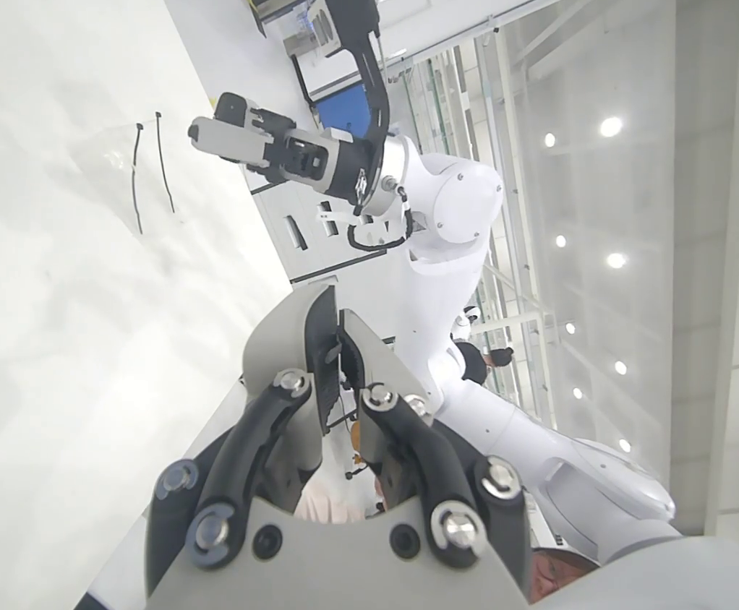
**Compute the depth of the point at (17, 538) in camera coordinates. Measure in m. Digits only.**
0.157

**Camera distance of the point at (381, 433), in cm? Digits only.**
8.4

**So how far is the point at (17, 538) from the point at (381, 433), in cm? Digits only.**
22.8

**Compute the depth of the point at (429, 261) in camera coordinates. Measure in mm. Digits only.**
346

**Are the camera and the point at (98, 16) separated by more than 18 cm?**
yes

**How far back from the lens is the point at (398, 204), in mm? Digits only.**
297

